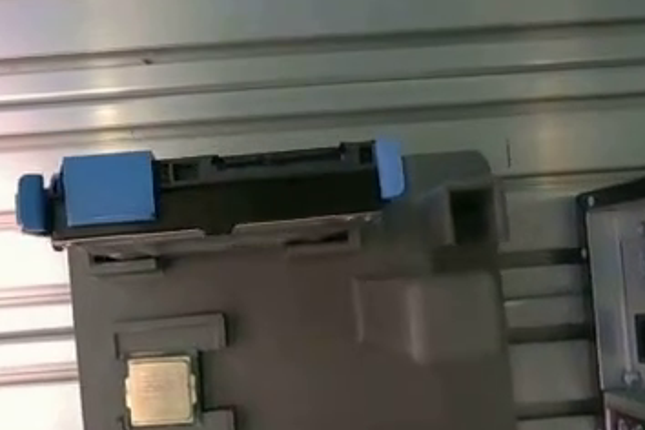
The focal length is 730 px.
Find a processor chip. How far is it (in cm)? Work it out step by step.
Location: (161, 383)
Edges: (126, 390), (195, 390)
Apparent span = 195 - 126 = 69 px
Real span ~ 3.3 cm
Distance from the camera = focal length * real span / apparent span = 730 * 3.3 / 69 = 34.9 cm
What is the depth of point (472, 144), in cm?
37.9
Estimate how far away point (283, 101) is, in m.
0.38
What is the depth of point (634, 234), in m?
0.35
